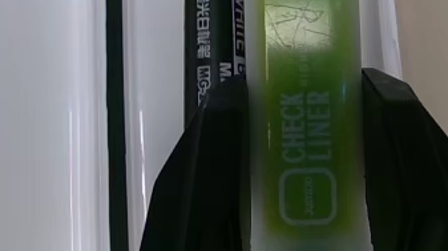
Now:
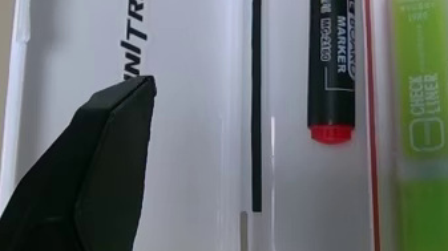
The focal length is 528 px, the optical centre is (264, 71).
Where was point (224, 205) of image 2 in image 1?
out of view
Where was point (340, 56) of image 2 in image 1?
hidden
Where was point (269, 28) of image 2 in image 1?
[133, 74]
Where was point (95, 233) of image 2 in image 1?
on the gripper
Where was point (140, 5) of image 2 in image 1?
out of view
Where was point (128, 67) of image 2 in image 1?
out of view
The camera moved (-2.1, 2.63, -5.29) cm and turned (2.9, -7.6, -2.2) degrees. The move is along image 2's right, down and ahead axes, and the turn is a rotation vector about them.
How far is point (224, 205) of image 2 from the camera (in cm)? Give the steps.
In image 1: out of view, so can't triangulate
Depth: about 20.1 cm
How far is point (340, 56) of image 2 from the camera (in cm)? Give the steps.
In image 1: hidden, so can't triangulate
Depth: about 20.1 cm
